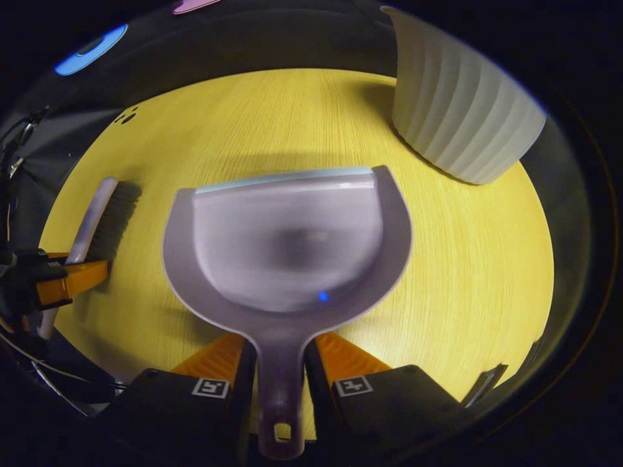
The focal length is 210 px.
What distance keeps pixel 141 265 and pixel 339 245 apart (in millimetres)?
214

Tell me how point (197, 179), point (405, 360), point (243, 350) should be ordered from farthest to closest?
point (197, 179)
point (405, 360)
point (243, 350)

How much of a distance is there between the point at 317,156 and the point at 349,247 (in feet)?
0.423

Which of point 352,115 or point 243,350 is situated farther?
point 352,115

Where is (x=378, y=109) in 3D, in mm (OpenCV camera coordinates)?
(120, -226, 271)

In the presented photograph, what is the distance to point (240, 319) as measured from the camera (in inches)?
5.00

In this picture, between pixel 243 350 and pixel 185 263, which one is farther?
pixel 185 263

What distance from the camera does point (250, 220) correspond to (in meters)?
0.176

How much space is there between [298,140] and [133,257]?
0.262m

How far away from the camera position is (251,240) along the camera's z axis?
0.172 meters

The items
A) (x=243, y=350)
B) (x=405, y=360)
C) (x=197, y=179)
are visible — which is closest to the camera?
(x=243, y=350)

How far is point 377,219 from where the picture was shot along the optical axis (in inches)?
7.06

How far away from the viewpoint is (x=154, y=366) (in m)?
0.130

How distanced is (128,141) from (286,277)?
0.431 metres

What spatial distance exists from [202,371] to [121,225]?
0.790 ft

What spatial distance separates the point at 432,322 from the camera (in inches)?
6.33

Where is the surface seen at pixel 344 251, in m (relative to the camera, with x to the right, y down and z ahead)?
(0.028, 0.017, 0.172)

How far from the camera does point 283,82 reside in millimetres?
309

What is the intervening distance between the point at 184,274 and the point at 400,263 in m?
0.163

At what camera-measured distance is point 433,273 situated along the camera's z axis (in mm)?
178

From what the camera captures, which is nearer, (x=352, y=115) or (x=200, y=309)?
(x=200, y=309)

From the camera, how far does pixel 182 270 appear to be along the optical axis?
5.50 inches

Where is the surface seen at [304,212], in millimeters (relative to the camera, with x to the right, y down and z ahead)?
(-6, -21, 180)
